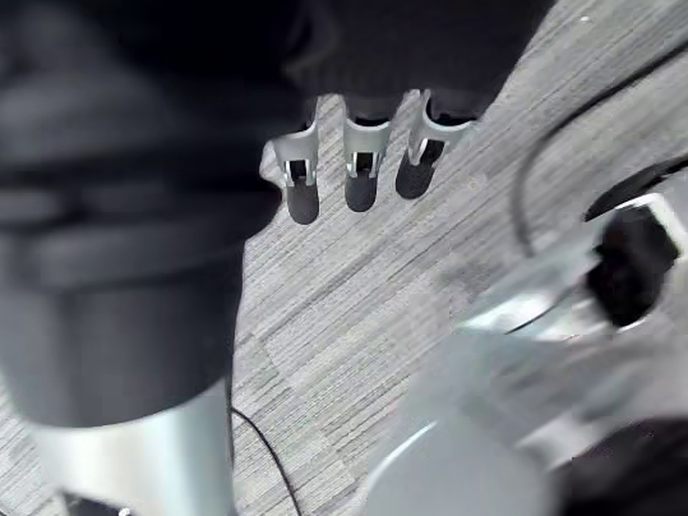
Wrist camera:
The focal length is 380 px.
(1) Depth to the spot at pixel (118, 408), please. In centimetres, please. Format: JSON
Solution: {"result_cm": 6.7}
(2) Along the viewing direction, how far away is the spot at pixel (472, 81)? In centimetres, please. Format: JSON
Solution: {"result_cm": 8.4}
(3) What's the spatial distance between the spot at pixel (235, 215) and the spot at pixel (378, 54)? In centimetres, please. Format: JSON
Solution: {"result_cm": 3.6}
(4) i need the depth for the spot at pixel (235, 215)
In centimetres, please. Format: JSON
Solution: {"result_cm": 5.7}
(5) Which one's nearer, the spot at pixel (656, 18) or the spot at pixel (52, 358)? Format: JSON
Solution: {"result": "spot at pixel (52, 358)"}
(6) What's the range from the camera to the spot at pixel (582, 4)? In centimetres, please. Format: JSON
Solution: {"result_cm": 55.0}
